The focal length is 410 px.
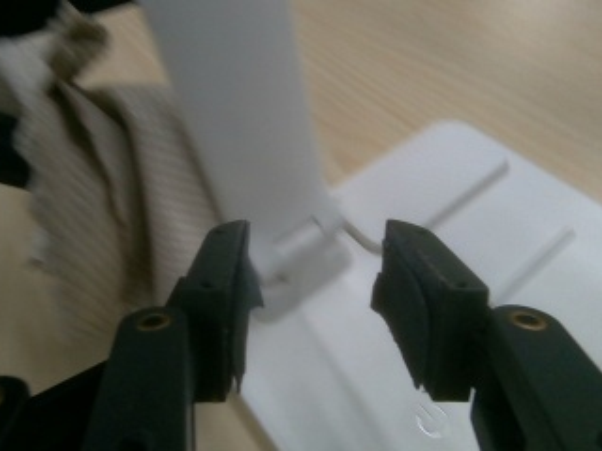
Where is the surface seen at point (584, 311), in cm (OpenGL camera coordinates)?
(10.4, -3.2, -15.5)

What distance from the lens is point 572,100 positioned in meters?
0.259

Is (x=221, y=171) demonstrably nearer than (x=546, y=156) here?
Yes

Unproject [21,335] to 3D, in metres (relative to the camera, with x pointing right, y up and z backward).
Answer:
(-0.121, -0.048, -0.170)

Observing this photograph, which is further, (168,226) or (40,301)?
(40,301)

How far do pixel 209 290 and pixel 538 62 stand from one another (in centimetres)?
30.6

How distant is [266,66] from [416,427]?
0.119 meters

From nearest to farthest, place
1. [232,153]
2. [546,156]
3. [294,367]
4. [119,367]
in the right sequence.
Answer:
[119,367]
[232,153]
[294,367]
[546,156]

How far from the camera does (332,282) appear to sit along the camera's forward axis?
16.3 centimetres

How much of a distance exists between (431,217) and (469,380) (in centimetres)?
10.8

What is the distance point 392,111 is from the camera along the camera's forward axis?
25.8 centimetres

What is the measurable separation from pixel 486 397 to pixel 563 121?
0.765 feet

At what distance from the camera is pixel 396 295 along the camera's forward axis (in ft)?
0.302

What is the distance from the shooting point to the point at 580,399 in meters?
0.054

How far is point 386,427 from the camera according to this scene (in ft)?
0.434

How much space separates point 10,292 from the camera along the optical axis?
0.184m

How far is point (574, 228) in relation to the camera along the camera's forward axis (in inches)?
6.97
